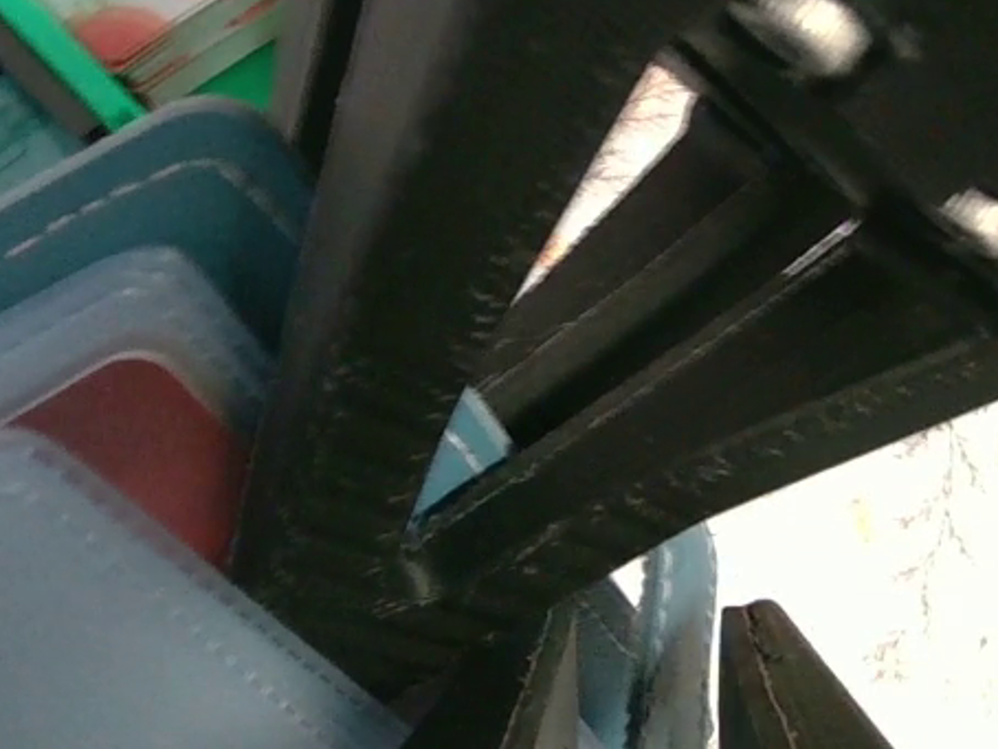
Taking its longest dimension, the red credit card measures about 1.4cm.
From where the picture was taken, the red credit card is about 6.3cm away.
